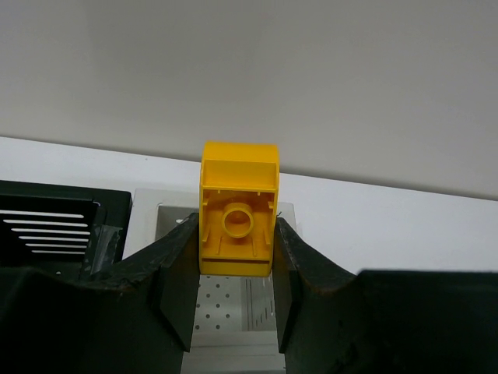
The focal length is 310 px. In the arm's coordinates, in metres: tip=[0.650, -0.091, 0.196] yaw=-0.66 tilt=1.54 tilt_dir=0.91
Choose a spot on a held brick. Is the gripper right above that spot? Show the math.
Held brick: at (238, 218)
Going straight down, the gripper lands at: (236, 223)
Offset right in the image ≈ -0.002 m
Offset up in the image ≈ -0.007 m
Image right, in the arm's axes = (cos(yaw), sin(yaw)) = (cos(-0.66), sin(-0.66)) = (0.790, -0.613)
Image up, in the arm's axes = (-sin(yaw), cos(yaw)) = (0.613, 0.790)
Move = offset right · image right + offset up · image up = -0.002 · (0.790, -0.613) + (-0.007) · (0.613, 0.790) = (-0.006, -0.004) m
Goal = tip + move = (0.650, -0.091) + (-0.006, -0.004) = (0.644, -0.095) m
Distance to move = √((-0.006)² + (-0.004)²) = 0.007 m
Lined up (within 0.02 m)? 0.007 < 0.02, so yes
